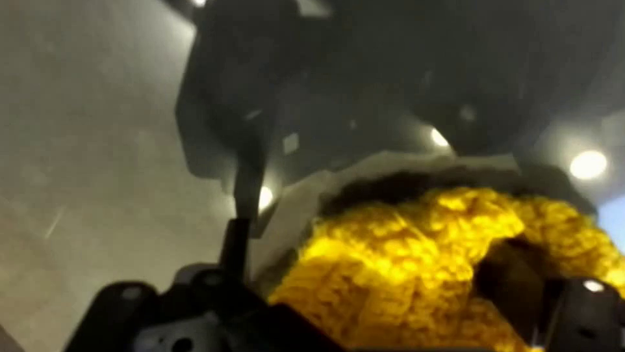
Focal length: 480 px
which one is more distant the spot at (25,327) or the spot at (13,51) the spot at (25,327)
which one is more distant the cloth located at (403,264) or the spot at (130,349) the cloth located at (403,264)
which one is more distant the spot at (570,132) or the spot at (180,274) the spot at (570,132)
Estimate the distance that separates the spot at (13,51) and the cloth located at (403,264). Answer in inches. No need to be exact. 5 inches
For this image, determine the depth of the spot at (379,203). Answer in inches. No need to be exact. 6 inches
Estimate the camera's range to the spot at (323,164). Answer in inches. No need to be exact. 6 inches
